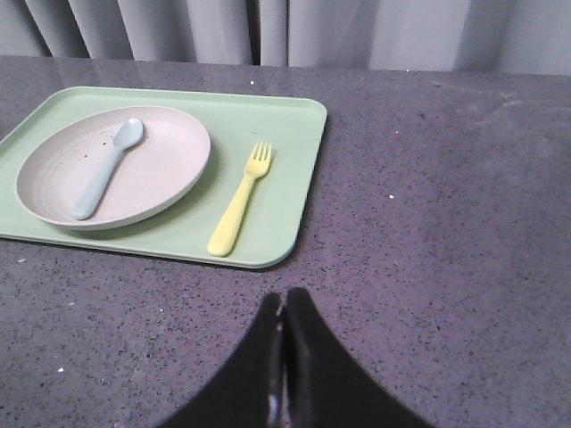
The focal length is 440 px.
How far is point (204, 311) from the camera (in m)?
0.352
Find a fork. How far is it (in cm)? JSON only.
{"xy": [223, 238], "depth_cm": 39.3}
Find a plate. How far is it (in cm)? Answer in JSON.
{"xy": [159, 169], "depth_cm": 47.6}
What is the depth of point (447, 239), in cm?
38.8
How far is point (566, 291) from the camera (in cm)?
34.2
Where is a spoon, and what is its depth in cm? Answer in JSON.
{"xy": [129, 134], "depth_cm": 51.4}
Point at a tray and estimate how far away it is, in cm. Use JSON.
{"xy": [238, 120], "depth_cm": 54.3}
